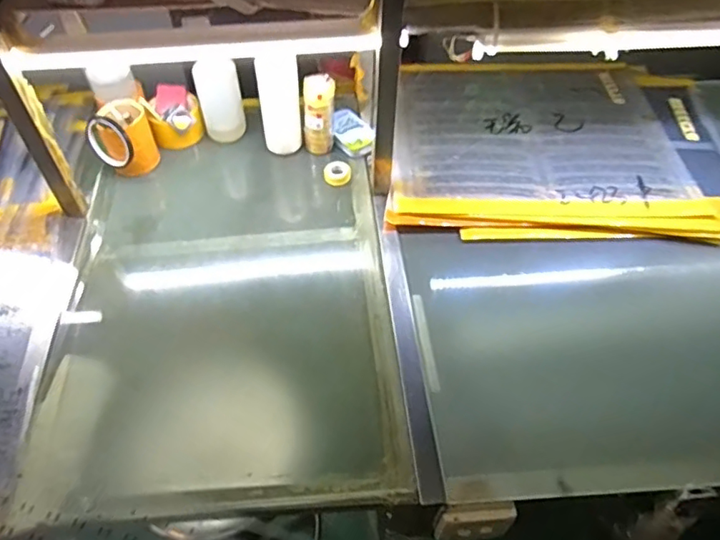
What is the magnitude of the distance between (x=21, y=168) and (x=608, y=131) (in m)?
1.05

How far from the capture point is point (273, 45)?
90.2 centimetres

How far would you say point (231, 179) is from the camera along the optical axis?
3.359ft

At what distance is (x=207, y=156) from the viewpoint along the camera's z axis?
41.37 inches

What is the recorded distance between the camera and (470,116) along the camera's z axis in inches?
41.71

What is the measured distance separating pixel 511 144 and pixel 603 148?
0.527 feet

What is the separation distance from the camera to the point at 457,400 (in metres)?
0.81

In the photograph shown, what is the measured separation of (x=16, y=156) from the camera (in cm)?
95.4

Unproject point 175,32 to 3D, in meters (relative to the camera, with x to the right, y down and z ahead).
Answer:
(-0.253, -0.325, 0.746)

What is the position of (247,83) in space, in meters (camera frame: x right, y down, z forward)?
(-0.204, -0.336, 0.990)

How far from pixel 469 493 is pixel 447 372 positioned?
20.5 centimetres

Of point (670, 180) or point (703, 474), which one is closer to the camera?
point (703, 474)

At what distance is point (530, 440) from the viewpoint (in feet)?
2.51

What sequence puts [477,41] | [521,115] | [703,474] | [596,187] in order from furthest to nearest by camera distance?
[521,115] > [596,187] > [477,41] > [703,474]

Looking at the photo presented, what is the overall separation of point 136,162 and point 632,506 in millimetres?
889

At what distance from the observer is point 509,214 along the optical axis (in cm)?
92.0

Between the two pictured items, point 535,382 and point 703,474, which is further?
point 535,382

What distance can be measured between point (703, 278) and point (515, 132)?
1.382 feet

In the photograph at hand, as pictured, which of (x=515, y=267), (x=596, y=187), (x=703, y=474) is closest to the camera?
(x=703, y=474)

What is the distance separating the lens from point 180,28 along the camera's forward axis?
2.439ft

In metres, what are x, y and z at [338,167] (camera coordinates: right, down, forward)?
(-0.039, -0.179, 0.973)

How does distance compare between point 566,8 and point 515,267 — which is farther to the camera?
point 515,267

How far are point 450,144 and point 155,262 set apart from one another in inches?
21.85
